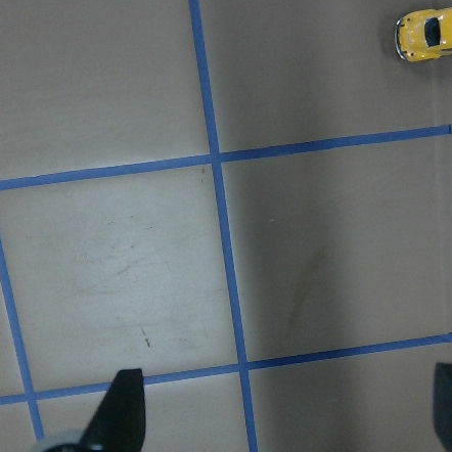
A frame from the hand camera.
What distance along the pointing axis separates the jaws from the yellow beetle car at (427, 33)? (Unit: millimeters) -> About 324 millimeters, forward only.
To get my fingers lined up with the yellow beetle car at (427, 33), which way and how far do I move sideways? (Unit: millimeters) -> Around 159 millimeters to the right.
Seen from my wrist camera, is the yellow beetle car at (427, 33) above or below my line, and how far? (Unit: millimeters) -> Jog 192 millimeters up.
